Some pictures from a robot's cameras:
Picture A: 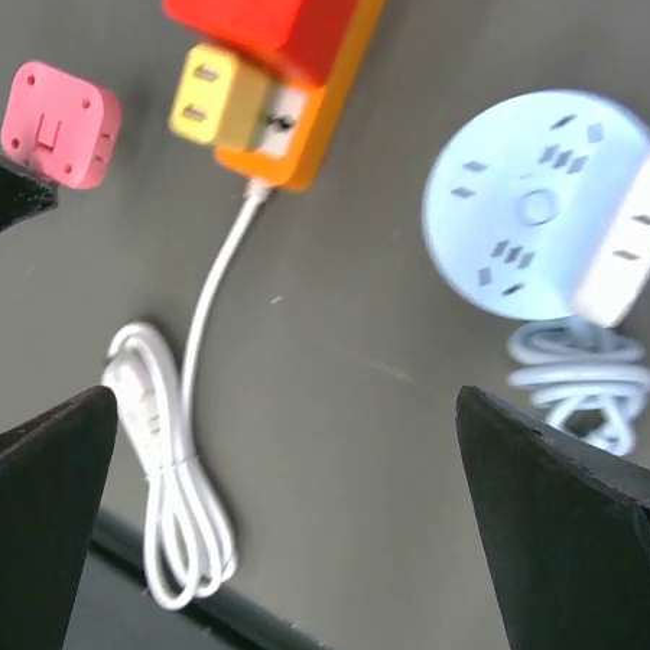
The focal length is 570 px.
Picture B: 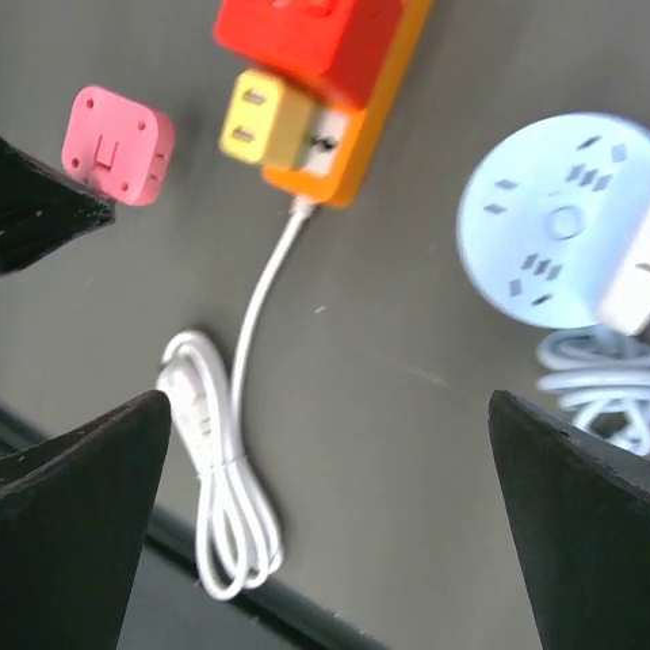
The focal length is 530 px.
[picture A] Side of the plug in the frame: left.
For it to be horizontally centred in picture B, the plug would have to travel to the right.
